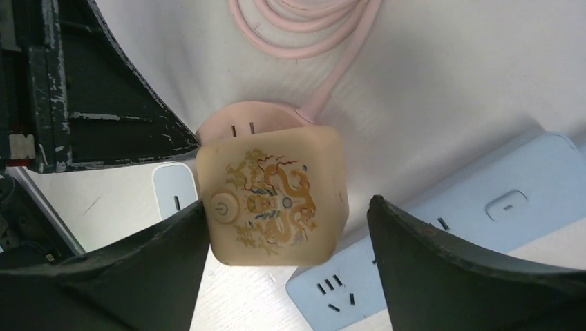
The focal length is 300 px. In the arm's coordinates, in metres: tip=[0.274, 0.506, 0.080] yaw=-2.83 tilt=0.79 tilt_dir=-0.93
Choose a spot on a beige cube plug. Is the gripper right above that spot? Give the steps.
Beige cube plug: at (273, 196)
Going straight down, the gripper lands at: (288, 200)
Gap right in the picture ≈ 0.004 m
Gap up in the picture ≈ 0.009 m
Picture right, in the arm's axes = (cos(yaw), sin(yaw)) = (cos(-2.83), sin(-2.83)) = (-0.952, -0.307)
Picture up, in the arm's axes = (-sin(yaw), cos(yaw)) = (0.307, -0.952)
Move = gap right · picture right + gap up · picture up = 0.004 · (-0.952, -0.307) + 0.009 · (0.307, -0.952) = (-0.001, -0.010) m
Goal = tip + move = (0.274, 0.506) + (-0.001, -0.010) = (0.273, 0.496) m
Distance to move = √((-0.001)² + (-0.010)²) = 0.010 m
Lined up (within 0.02 m)? 0.010 < 0.02, so yes
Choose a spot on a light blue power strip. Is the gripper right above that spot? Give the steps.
Light blue power strip: at (477, 207)
Going straight down, the gripper lands at: (288, 200)
Gap right in the picture ≈ 0.091 m
Gap up in the picture ≈ -0.004 m
Picture right, in the arm's axes = (cos(yaw), sin(yaw)) = (cos(-2.83), sin(-2.83)) = (-0.952, -0.307)
Picture up, in the arm's axes = (-sin(yaw), cos(yaw)) = (0.307, -0.952)
Move = gap right · picture right + gap up · picture up = 0.091 · (-0.952, -0.307) + (-0.004) · (0.307, -0.952) = (-0.088, -0.024) m
Goal = tip + move = (0.274, 0.506) + (-0.088, -0.024) = (0.186, 0.482) m
Distance to move = √((-0.088)² + (-0.024)²) = 0.091 m
Lined up (within 0.02 m)? 0.091 ≥ 0.02, so no
